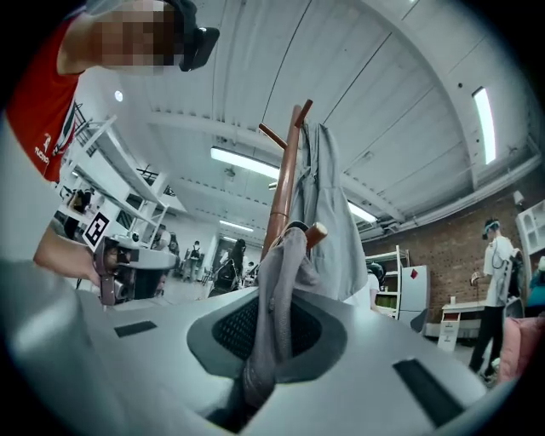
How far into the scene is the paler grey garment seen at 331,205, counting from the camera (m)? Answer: 0.233 m
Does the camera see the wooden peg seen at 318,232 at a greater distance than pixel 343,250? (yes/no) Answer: No
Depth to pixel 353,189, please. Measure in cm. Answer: 217.1 cm
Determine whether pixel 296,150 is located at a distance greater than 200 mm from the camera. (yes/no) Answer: Yes
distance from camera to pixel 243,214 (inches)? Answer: 162.6 in
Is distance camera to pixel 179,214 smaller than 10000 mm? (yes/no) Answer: Yes
